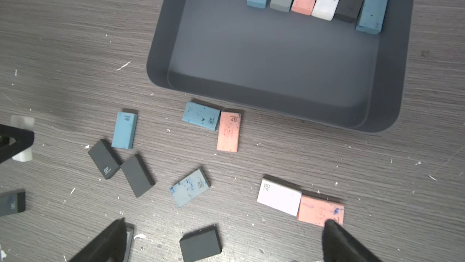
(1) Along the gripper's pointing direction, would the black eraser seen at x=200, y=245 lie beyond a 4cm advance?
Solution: yes
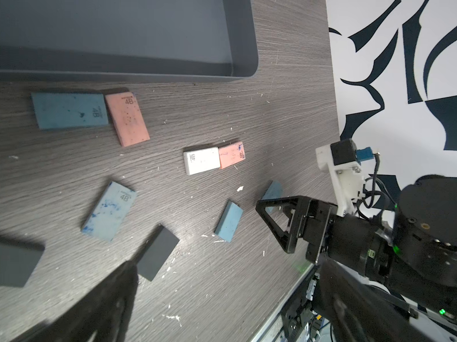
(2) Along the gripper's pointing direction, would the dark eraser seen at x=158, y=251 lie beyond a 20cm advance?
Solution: no
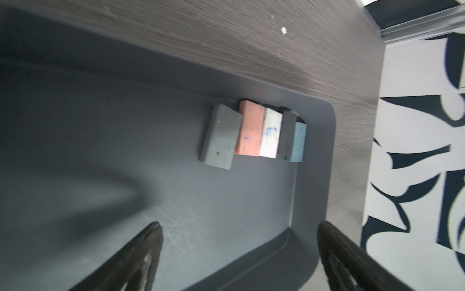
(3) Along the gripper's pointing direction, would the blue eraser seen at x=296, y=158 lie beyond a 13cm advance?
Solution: no
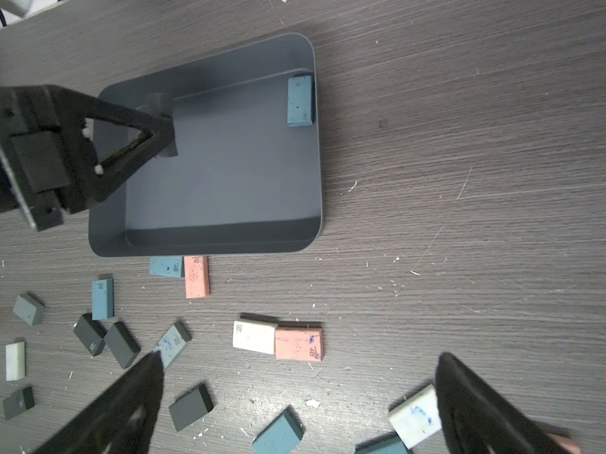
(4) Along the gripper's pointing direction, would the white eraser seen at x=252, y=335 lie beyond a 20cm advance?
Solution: no
